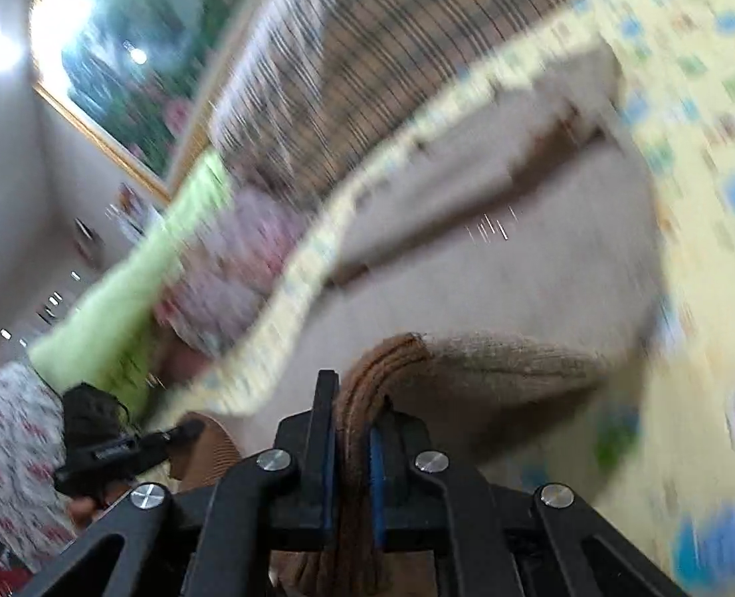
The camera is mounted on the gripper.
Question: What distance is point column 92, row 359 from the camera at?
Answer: Roughly 684 mm.

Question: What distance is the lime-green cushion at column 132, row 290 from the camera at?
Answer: Roughly 774 mm.

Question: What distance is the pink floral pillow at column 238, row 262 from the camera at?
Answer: Roughly 865 mm.

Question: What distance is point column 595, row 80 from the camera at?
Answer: Roughly 295 mm.

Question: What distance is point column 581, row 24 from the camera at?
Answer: Roughly 390 mm.

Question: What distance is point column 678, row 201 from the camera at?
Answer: Roughly 169 mm.

